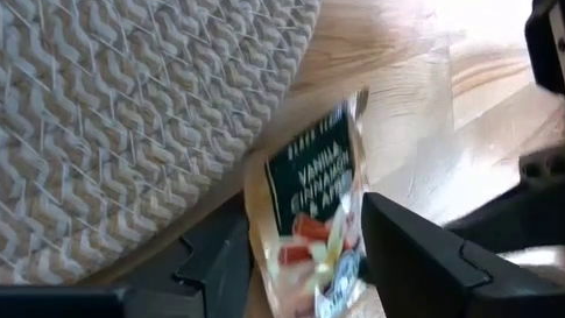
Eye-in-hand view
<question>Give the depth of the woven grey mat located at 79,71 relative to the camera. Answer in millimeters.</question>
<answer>It's 71 millimeters away.</answer>
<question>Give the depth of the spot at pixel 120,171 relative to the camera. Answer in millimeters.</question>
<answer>It's 78 millimeters away.</answer>
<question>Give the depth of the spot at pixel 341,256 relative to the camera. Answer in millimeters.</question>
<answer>It's 129 millimeters away.</answer>
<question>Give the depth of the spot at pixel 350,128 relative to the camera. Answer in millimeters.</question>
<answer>It's 128 millimeters away.</answer>
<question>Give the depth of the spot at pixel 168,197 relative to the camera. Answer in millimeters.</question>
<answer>It's 86 millimeters away.</answer>
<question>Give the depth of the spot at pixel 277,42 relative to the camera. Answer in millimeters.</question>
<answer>It's 100 millimeters away.</answer>
